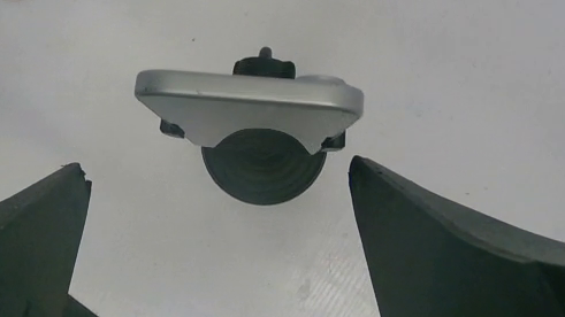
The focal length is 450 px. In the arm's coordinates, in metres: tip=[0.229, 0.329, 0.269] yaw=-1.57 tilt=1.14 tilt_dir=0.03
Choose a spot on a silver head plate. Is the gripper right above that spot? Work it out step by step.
Silver head plate: pixel (249, 101)
Where the gripper would land: (246, 209)
Offset right in the picture ≈ 0.011 m
Offset up in the picture ≈ 0.018 m
Picture right, in the arm's axes = (cos(yaw), sin(yaw)) = (cos(-1.57), sin(-1.57)) = (0.001, -1.000)
Picture up, in the arm's axes = (-sin(yaw), cos(yaw)) = (1.000, 0.001)
Move = offset right × picture right + offset up × picture up = 0.011 × (0.001, -1.000) + 0.018 × (1.000, 0.001) = (0.018, -0.011) m
New position = tip + move = (0.229, 0.329) + (0.018, -0.011) = (0.247, 0.318) m
Length of the move = √(0.018² + (-0.011)²) = 0.021 m
Lined up (within 0.02 m)? 0.021 ≥ 0.02, so no
